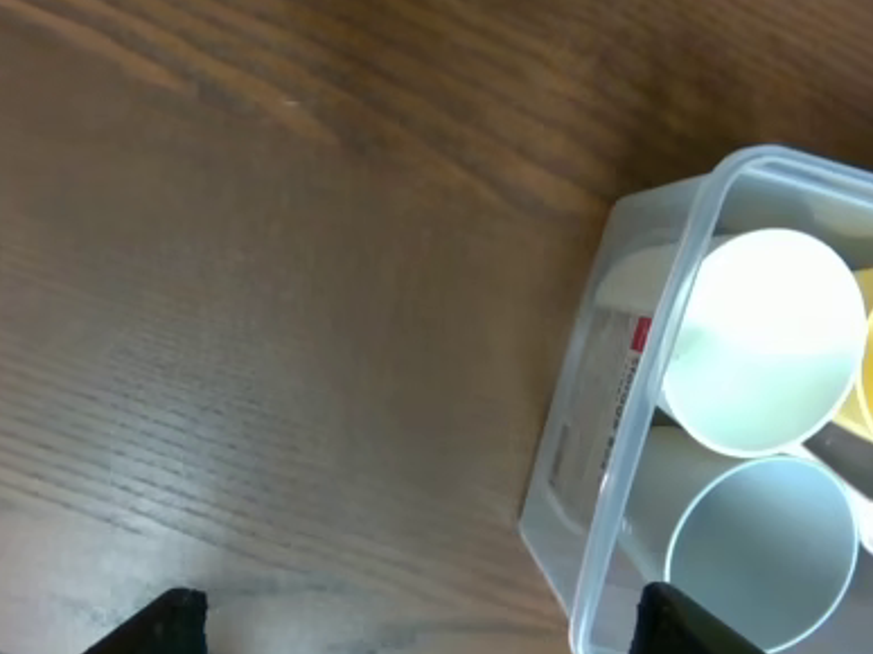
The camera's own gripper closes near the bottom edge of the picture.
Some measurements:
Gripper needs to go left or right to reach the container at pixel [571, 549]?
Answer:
Right
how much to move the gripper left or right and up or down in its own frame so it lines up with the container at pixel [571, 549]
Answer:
Right: 2 in, down: 4 in
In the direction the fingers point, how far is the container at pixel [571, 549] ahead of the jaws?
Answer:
~5 in
